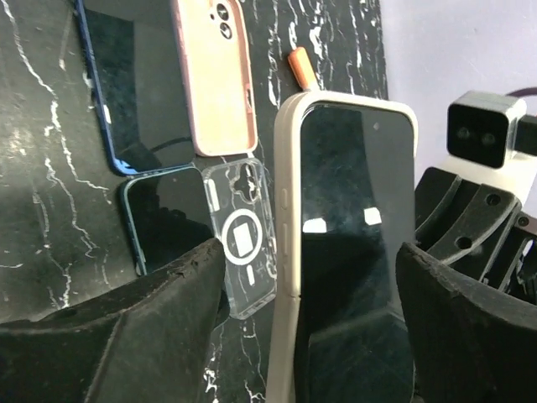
### Could you work out how far sideways the hand has to go to line up with the case at (236, 184)?
A: 7.5 cm to the left
B: 7.5 cm to the right
A

### Determine whether the dark phone at (127, 33) is positioned to the right of the gripper in the frame.
A: No
B: Yes
A

### Estimate depth: the dark phone at (127, 33).
A: 26.5 cm
B: 13.1 cm
C: 53.4 cm
D: 107.9 cm
A

### Please estimate how far the case at (236, 184) lies ahead of the gripper tips along its pointing axis.
A: 7.8 cm
B: 16.4 cm
B

